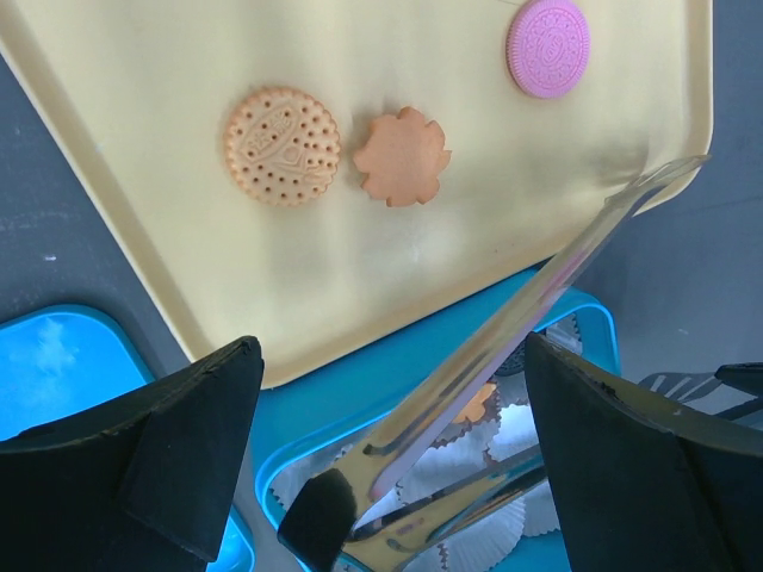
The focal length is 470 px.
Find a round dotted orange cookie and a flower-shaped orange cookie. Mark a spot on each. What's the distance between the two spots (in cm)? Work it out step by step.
Round dotted orange cookie: at (281, 136), depth: about 19.1 cm
Flower-shaped orange cookie: at (403, 155), depth: about 20.8 cm
Offset in the image plane: about 5.1 cm
Depth offset = 20.8 - 19.1 = 1.7 cm
Distance = sqrt(offset in the image plane^2 + depth offset^2) = sqrt(5.1^2 + 1.7^2) = 5.4 cm
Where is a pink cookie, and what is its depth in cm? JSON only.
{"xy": [550, 36], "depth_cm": 22.0}
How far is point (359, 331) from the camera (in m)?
0.239
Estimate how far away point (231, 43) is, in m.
0.183
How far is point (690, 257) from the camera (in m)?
0.313
